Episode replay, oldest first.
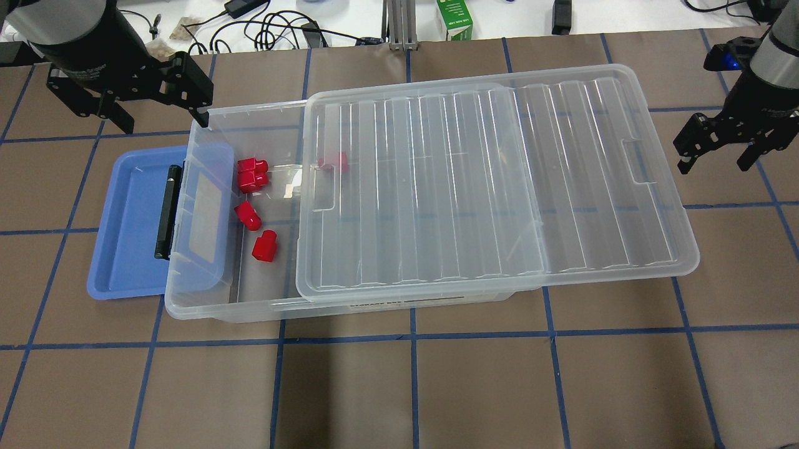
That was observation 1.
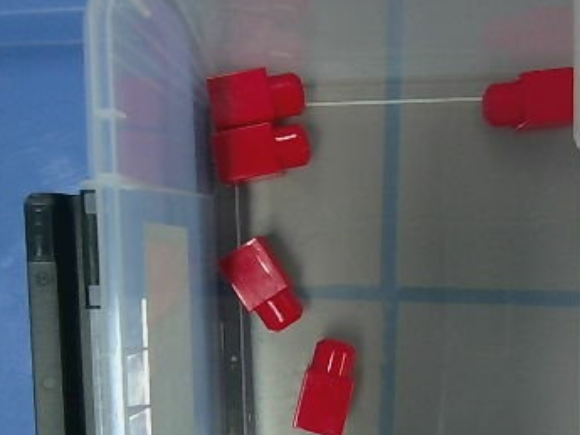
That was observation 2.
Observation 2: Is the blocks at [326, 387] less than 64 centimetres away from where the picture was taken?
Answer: Yes
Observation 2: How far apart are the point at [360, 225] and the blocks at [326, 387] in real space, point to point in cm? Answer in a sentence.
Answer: A string stretched from the point at [360, 225] to the blocks at [326, 387] would measure 10.5 centimetres.
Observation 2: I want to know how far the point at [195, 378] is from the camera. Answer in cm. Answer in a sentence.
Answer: Seen from the camera, the point at [195, 378] lies at a depth of 43.4 centimetres.
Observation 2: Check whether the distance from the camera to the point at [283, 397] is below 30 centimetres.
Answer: No
